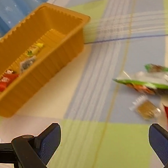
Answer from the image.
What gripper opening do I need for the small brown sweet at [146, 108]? Somewhere near 2.4 centimetres.
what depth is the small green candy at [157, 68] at The small green candy at [157, 68] sits about 28.7 centimetres away.
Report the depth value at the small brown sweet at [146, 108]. Close to 25.6 centimetres.
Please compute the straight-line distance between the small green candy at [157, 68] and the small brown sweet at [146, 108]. Around 6.6 centimetres, point to point.
